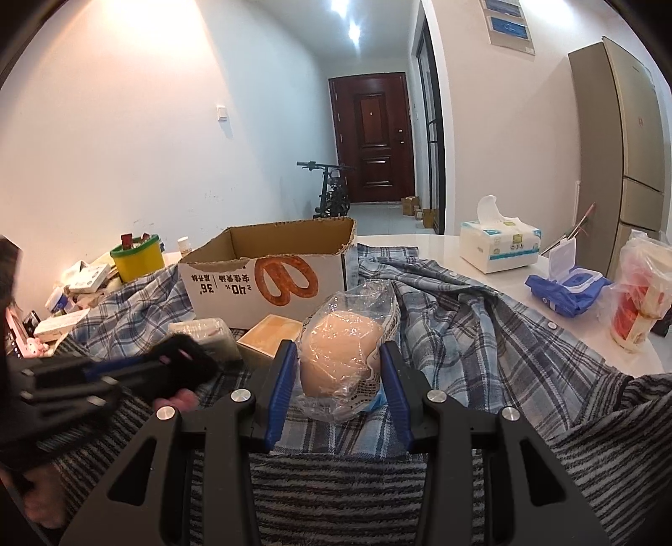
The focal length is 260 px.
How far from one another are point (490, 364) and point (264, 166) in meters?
1.85

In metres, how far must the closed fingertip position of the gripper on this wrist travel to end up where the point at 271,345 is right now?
0.10

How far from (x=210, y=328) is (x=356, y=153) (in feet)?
13.40

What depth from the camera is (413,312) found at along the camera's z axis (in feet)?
0.90

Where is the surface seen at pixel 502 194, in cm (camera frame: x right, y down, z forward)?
(99.3, -51.1, 123.2)

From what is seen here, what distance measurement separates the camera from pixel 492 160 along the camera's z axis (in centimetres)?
115.9

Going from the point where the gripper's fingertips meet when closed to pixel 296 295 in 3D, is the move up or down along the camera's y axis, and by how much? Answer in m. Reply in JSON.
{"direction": "up", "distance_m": 0.021}

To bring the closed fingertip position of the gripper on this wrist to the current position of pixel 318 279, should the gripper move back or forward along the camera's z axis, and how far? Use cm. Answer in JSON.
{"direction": "forward", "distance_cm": 11.5}

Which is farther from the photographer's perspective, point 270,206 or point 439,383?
point 270,206

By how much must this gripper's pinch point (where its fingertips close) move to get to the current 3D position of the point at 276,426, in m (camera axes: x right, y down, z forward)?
(-0.019, 0.009, -0.059)

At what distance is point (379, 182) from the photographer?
3.85 meters

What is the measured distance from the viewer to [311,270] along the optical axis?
0.24 m

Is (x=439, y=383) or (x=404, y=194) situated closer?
(x=439, y=383)

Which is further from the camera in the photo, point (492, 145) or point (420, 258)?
point (492, 145)

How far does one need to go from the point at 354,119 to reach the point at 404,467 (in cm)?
422.3

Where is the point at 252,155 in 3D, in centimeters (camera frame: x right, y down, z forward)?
(-54.7, -82.6, 150.4)

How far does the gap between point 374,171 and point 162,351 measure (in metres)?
4.11

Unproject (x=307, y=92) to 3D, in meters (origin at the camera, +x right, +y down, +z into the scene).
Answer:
(-0.316, -2.170, 2.397)

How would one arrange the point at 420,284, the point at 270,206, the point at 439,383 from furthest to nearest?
the point at 270,206 → the point at 420,284 → the point at 439,383

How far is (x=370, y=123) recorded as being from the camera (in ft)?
11.21

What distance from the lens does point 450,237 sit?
518 mm

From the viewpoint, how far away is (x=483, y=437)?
0.06 m

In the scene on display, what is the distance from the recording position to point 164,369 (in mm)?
144

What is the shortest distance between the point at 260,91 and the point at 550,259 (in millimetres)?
2009

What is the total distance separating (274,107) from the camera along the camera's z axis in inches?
67.26

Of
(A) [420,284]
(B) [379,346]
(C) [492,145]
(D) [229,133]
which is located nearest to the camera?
(B) [379,346]

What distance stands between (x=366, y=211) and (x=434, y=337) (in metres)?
3.59
